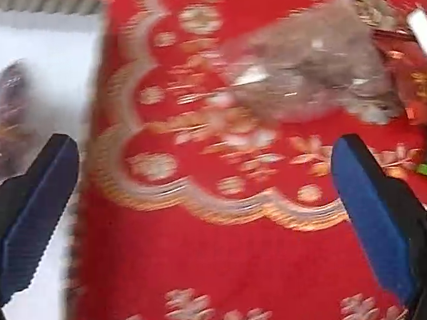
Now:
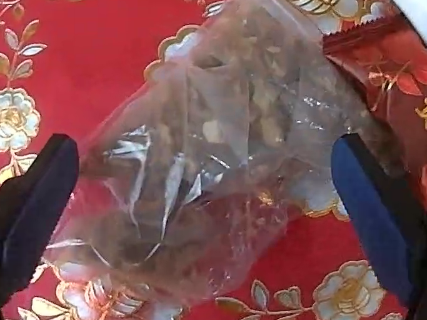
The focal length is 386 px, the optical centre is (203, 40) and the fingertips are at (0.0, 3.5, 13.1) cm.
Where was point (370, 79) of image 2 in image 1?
[390, 53]
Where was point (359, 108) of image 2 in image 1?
[382, 65]
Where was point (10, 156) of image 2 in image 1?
[196, 36]
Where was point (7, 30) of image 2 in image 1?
out of view
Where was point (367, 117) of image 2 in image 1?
[386, 71]
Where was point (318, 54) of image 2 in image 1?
[367, 36]
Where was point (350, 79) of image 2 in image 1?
[380, 51]
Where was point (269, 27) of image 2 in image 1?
[347, 17]
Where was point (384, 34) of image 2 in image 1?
[404, 40]
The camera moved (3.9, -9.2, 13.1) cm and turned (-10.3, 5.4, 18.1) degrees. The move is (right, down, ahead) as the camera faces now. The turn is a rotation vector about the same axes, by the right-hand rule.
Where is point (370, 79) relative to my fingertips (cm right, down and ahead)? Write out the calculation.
Match in image 1: (390, 53)
Lens distortion: significant, but it mostly cancels in the depth
With the camera's turn undone = (390, 53) rotated by (10.3, -5.4, -18.1) degrees = (335, -67)
Shift in y = -67 − 79 = -146 px
Pixels from centre = -67 − 40 = -107 px
Depth = (focal length × move down − pixels from centre × move ahead) ÷ shift = (386 × (-9.2) − (-107) × 13.1) ÷ (-146) = (-3551.2 − (-1401.7)) ÷ (-146) = -2149.5 ÷ (-146) = 14.7 cm
Right of the camera ≈ 6.9 cm
Down from the camera ≈ 1.6 cm
From the fingertips = (right, down, depth) − fingertips = (6.9, 1.6, 14.7) − (0.0, 3.5, 13.1) = (6.9, -1.9, 1.6) cm
Between the fingers? no
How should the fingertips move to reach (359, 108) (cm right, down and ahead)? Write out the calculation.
Match in image 1: (382, 65)
Lens distortion: significant, but it mostly cancels in the depth
With the camera's turn undone = (382, 65) rotated by (10.3, -5.4, -18.1) degrees = (331, -53)
Shift in y = -53 − 108 = -161 px
Pixels from centre = -53 − 40 = -93 px
Depth = (focal length × move down − pixels from centre × move ahead) ÷ shift = (386 × (-9.2) − (-93) × 13.1) ÷ (-161) = (-3551.2 − (-1218.3)) ÷ (-161) = -2332.9 ÷ (-161) = 14.5 cm
Right of the camera ≈ 6.3 cm
Down from the camera ≈ 2.8 cm
From the fingertips = (right, down, depth) − fingertips = (6.3, 2.8, 14.5) − (0.0, 3.5, 13.1) = (6.3, -0.7, 1.4) cm
Between the fingers? no
